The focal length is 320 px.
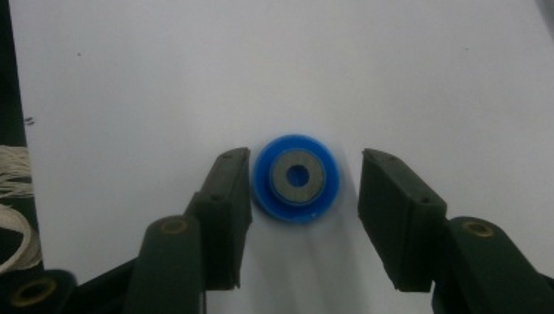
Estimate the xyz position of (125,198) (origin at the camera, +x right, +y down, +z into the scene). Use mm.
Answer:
(-53, 15, 110)

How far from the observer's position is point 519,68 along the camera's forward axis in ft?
0.430

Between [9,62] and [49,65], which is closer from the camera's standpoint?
[49,65]

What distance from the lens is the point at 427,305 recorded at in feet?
0.366

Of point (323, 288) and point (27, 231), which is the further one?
point (27, 231)

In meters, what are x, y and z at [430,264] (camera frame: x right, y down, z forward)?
(0.033, 0.024, 0.070)

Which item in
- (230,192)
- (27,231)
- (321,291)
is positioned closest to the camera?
(230,192)

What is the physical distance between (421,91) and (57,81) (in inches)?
5.41

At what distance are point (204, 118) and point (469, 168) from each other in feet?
0.336

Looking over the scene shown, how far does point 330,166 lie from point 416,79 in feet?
0.172

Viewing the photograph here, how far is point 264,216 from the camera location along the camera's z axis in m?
0.113

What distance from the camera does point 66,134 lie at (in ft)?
0.367

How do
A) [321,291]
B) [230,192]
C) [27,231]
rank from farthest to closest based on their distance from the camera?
1. [27,231]
2. [321,291]
3. [230,192]

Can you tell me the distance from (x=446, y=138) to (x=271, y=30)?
0.080m

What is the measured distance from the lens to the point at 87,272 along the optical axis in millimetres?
106

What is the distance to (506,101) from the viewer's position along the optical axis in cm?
12.8

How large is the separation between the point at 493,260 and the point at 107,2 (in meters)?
0.145

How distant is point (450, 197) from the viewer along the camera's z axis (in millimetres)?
119

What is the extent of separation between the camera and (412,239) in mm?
69

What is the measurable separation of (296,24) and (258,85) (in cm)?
3.0

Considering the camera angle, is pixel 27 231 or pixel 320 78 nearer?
pixel 320 78

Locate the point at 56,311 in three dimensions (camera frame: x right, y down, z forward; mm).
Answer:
(-34, 24, 48)

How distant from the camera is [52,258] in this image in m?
0.105
